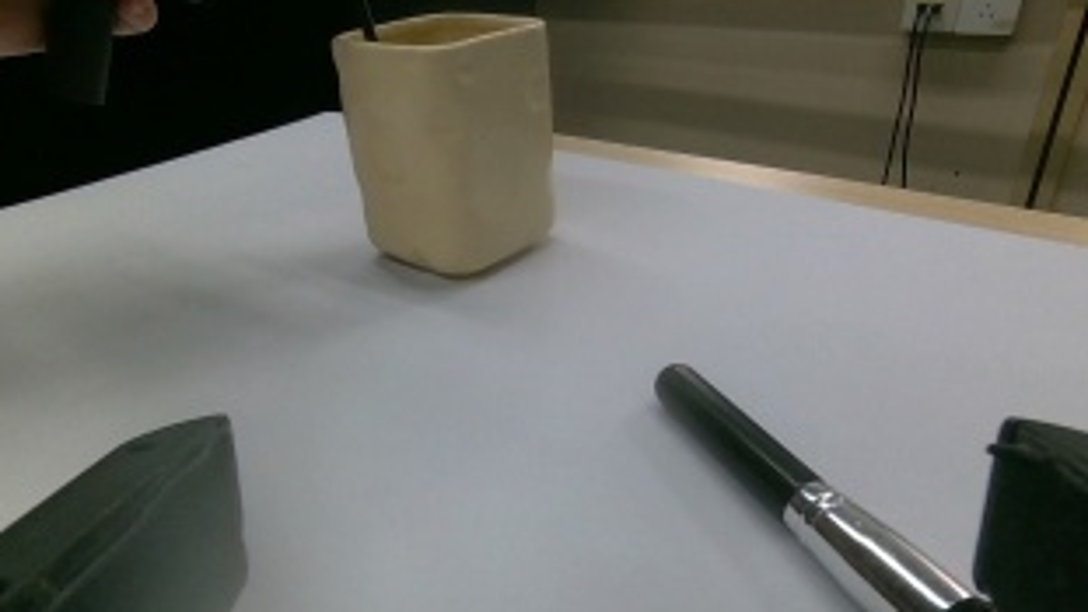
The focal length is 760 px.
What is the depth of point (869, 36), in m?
1.330
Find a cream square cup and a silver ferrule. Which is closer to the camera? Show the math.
Cream square cup: at (449, 110), depth ≈ 32.6 cm
Silver ferrule: at (886, 575), depth ≈ 18.5 cm
Comparison: 18.5 < 32.6
Closer: silver ferrule
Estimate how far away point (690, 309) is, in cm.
33.7
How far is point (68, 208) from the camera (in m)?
0.511
